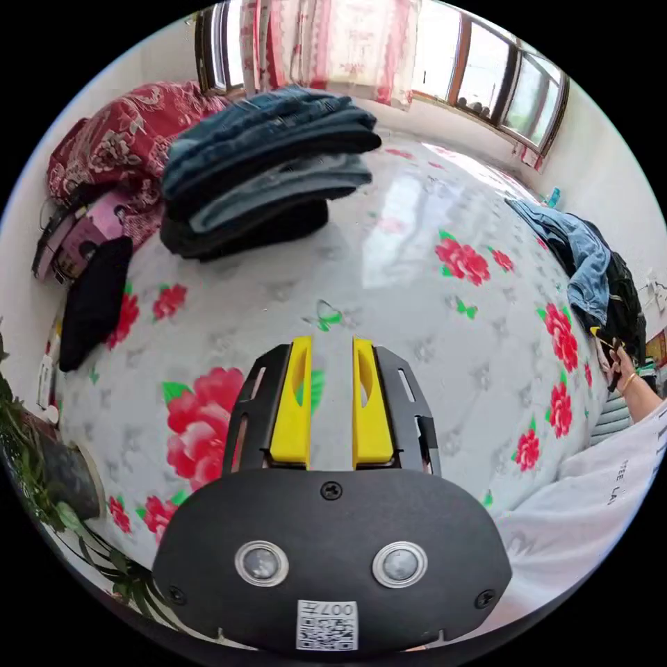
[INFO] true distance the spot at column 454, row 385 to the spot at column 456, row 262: 0.295 meters.
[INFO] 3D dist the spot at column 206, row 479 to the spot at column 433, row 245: 0.646 meters.
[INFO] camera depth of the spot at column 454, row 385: 0.284 meters.
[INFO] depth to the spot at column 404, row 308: 0.337 meters.
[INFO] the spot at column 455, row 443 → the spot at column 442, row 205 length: 0.685 meters.
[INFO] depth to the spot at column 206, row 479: 0.206 meters.
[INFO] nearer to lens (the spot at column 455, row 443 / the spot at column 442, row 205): The spot at column 455, row 443.
